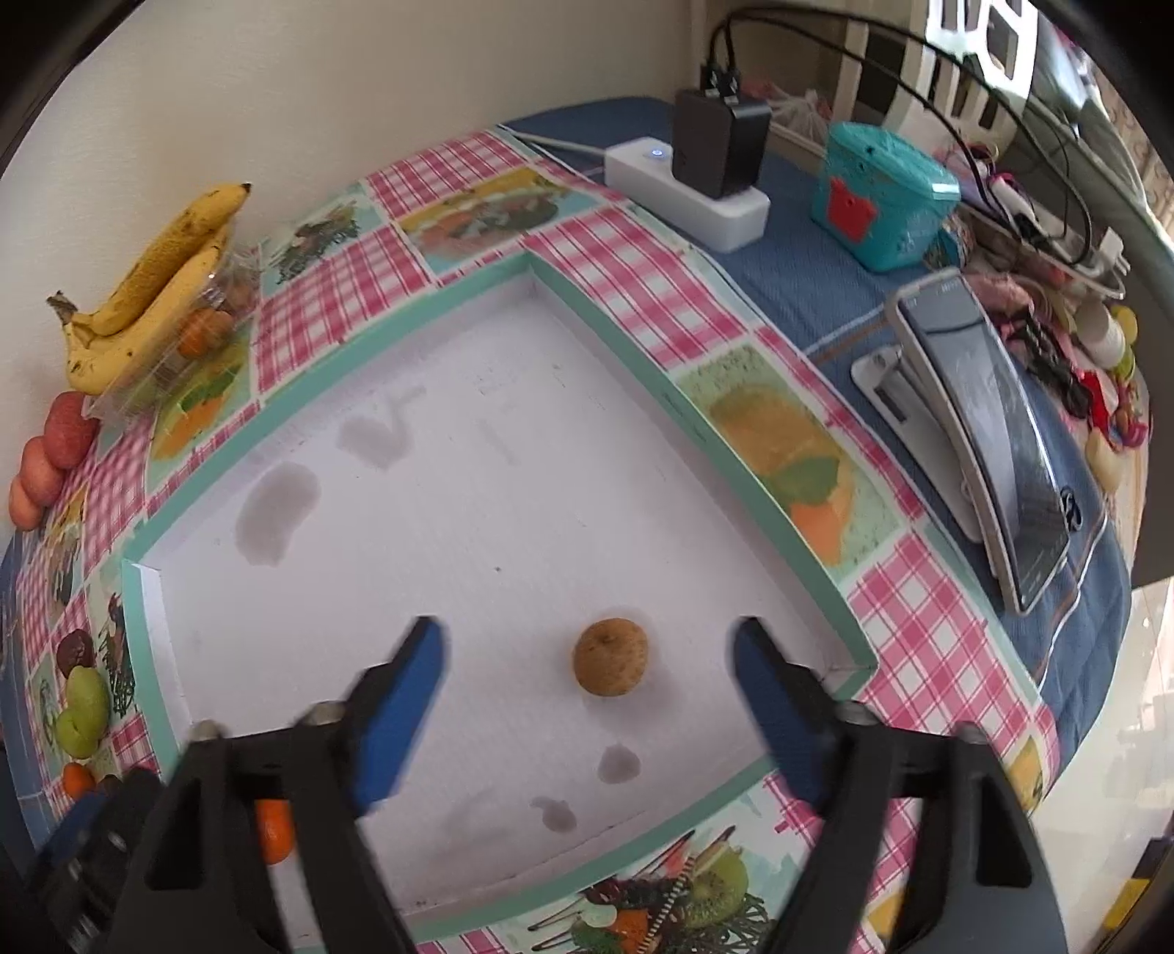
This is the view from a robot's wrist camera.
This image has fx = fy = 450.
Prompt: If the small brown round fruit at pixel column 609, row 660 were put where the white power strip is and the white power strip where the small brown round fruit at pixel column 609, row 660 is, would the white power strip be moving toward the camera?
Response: yes

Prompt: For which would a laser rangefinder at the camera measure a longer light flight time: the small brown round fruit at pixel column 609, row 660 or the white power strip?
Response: the white power strip

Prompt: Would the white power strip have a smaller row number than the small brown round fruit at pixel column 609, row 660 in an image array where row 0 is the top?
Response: yes

